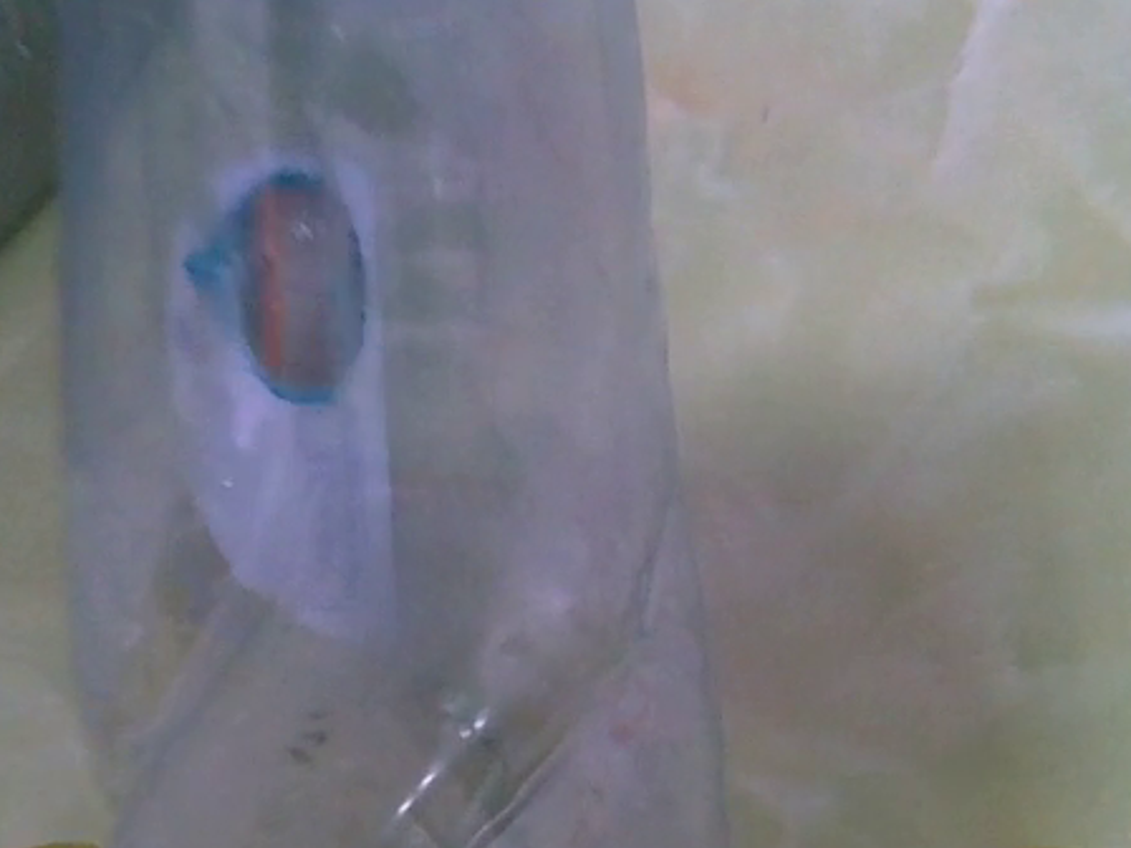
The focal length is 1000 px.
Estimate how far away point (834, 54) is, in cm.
12.0
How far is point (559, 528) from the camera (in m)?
0.108
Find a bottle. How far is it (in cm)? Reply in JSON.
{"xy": [321, 513], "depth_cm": 10.7}
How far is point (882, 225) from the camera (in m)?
0.117
